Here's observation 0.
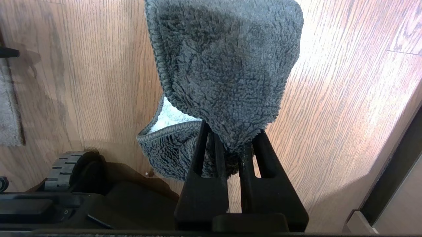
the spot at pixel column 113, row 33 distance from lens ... 15.7 inches.
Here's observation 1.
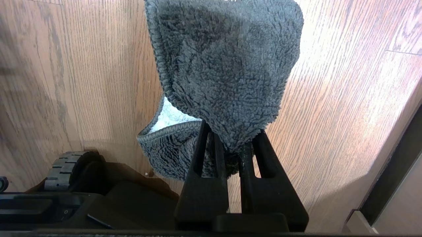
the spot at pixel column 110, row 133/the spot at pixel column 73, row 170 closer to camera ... The spot at pixel column 73, row 170.
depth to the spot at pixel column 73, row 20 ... 15.2 inches.
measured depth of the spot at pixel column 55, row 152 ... 19.9 inches.
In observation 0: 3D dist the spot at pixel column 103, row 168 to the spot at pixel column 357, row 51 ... 23.4 inches.
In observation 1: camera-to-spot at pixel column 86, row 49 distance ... 16.1 inches.
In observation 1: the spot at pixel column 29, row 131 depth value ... 19.2 inches.
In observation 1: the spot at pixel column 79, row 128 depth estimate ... 18.8 inches.
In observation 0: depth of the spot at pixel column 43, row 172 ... 20.7 inches.
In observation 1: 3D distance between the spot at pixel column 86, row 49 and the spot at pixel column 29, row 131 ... 10.1 inches.
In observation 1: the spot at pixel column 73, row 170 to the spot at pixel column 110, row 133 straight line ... 4.0 inches.
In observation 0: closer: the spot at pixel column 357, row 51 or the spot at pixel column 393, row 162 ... The spot at pixel column 357, row 51.
